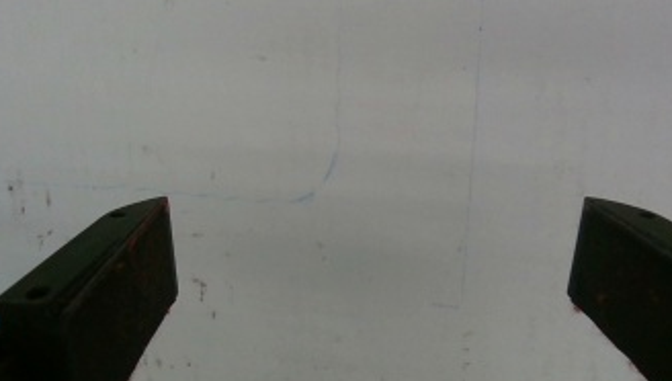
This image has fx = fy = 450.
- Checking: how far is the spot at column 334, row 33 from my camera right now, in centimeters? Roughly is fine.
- Somewhere near 24 centimeters.
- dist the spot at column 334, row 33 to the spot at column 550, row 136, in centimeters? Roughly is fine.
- I get 12 centimeters.
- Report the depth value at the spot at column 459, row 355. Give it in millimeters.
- Around 255 millimeters.
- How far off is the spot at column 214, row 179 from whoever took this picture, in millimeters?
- Close to 271 millimeters.
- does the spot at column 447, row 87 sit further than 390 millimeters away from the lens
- no
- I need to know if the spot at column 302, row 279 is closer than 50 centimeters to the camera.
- yes
